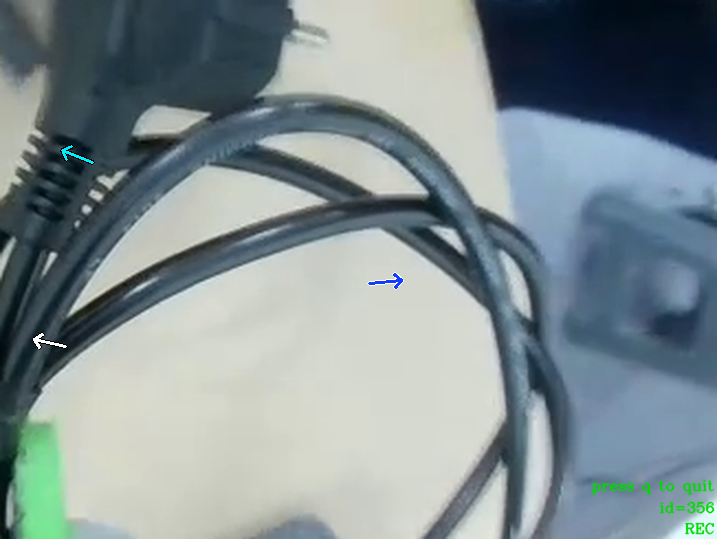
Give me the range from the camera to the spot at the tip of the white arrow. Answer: 5.0 inches
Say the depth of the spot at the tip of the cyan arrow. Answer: 5.2 inches
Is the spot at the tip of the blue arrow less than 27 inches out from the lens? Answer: Yes
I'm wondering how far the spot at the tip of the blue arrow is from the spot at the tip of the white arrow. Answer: 8.0 inches
